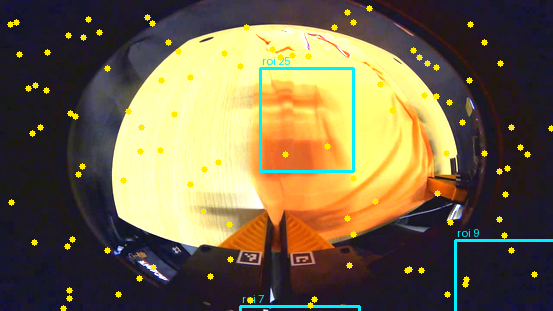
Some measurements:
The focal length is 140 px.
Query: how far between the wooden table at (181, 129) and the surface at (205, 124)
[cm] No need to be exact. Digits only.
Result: 4
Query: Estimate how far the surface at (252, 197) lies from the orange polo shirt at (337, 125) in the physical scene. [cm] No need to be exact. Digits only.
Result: 13
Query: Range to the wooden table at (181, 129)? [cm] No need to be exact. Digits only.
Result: 15
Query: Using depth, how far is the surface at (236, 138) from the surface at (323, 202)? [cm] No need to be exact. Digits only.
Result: 12
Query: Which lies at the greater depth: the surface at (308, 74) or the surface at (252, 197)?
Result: surface at (308, 74)
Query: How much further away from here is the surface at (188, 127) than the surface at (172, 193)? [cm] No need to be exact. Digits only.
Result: 2
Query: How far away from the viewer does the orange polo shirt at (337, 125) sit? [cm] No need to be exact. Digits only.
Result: 15
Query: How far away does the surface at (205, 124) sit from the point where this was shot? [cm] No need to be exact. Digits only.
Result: 15
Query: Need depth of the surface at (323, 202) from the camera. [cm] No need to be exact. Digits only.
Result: 13
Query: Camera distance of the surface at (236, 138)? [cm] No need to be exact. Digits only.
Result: 14
